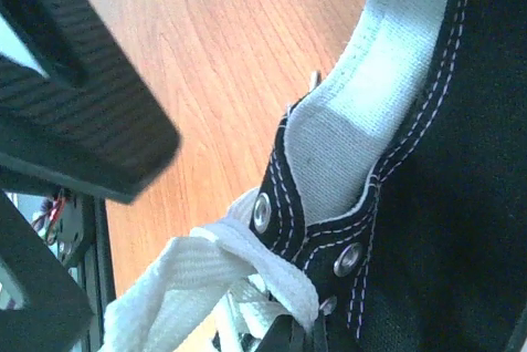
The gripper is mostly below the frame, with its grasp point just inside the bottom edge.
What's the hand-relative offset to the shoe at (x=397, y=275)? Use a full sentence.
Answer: The end effector reaches the shoe at (x=397, y=275) with its fingertips after moving 0.9 inches right, 0.1 inches up and 0.8 inches forward.
